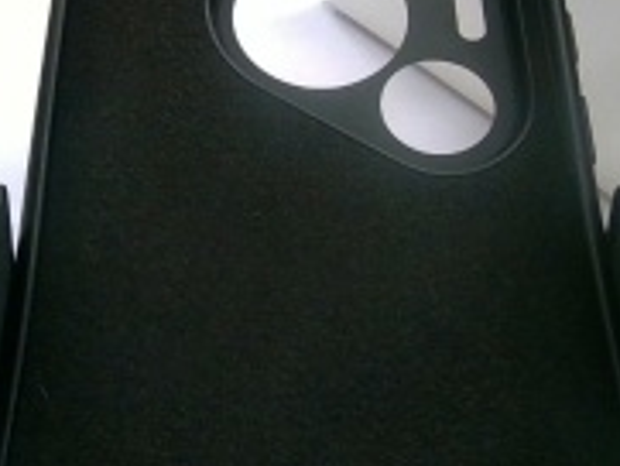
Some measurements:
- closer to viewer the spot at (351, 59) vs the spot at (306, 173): The spot at (306, 173).
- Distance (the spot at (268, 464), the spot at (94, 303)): 2.8 cm.
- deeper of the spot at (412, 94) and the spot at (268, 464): The spot at (412, 94).
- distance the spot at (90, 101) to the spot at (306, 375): 4.7 cm.
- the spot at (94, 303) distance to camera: 8.7 cm.
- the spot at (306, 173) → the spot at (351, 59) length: 25.1 cm.
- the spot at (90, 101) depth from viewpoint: 9.8 cm.
